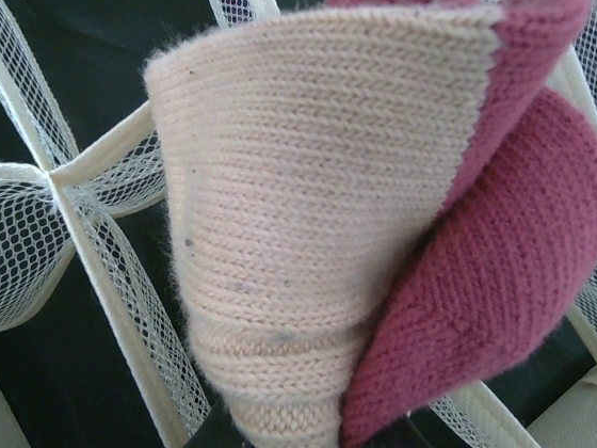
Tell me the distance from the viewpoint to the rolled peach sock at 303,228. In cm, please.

5.9

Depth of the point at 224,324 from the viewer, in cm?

6.1

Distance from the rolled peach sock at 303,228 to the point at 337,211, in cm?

0.5

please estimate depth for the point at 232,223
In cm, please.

6.0

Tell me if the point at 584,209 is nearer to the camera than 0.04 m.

No

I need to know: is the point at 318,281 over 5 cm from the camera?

Yes

